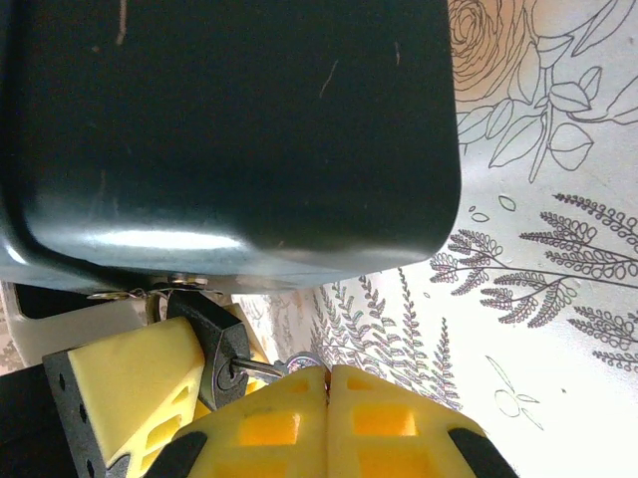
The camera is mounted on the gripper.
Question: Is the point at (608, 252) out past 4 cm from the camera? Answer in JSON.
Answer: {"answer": true}

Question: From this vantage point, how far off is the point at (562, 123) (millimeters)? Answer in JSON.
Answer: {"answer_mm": 81}

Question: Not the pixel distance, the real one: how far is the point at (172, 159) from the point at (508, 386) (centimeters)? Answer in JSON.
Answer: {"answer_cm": 10.8}

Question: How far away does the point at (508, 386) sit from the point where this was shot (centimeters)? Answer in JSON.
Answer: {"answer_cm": 10.9}

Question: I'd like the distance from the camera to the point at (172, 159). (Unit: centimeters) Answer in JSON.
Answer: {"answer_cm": 4.2}

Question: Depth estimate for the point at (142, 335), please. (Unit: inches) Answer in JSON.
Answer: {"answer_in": 4.4}

